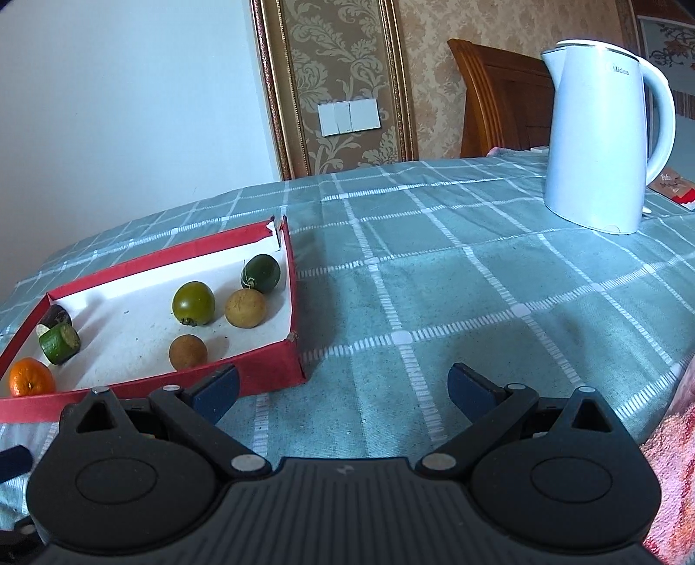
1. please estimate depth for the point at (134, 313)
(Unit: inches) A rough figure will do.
10
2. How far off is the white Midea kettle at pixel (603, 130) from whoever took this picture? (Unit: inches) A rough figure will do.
9
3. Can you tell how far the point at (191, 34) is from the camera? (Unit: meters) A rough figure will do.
0.59
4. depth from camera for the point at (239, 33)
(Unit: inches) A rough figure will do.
25
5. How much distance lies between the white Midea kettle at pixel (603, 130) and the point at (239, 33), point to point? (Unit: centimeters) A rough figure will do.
87
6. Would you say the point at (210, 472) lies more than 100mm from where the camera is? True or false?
false
